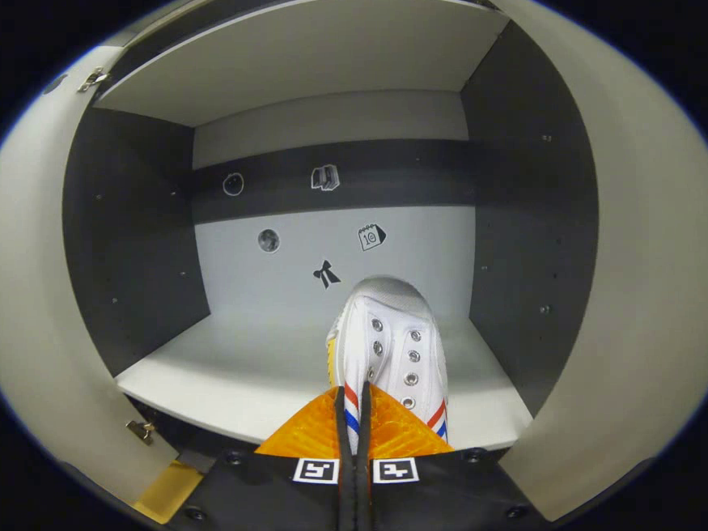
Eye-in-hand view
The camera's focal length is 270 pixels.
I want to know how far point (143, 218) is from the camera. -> That's 28.8 centimetres.
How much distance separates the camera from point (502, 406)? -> Close to 18.5 centimetres.
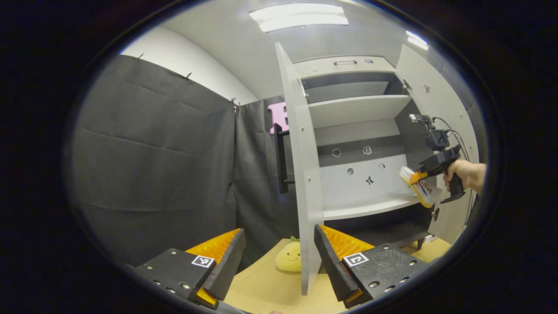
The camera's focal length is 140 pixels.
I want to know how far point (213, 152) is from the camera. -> That's 113.3 centimetres.
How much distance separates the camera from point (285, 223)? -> Close to 108.0 centimetres.
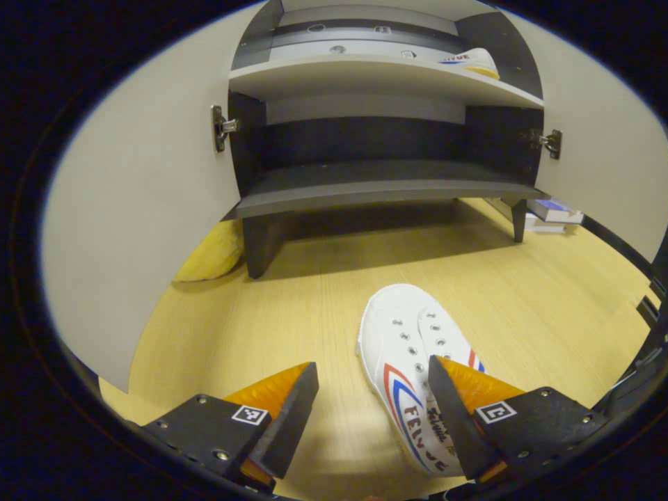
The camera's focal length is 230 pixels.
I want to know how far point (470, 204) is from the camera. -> That's 48.4 centimetres.
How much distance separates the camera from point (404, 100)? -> Close to 40.9 centimetres.
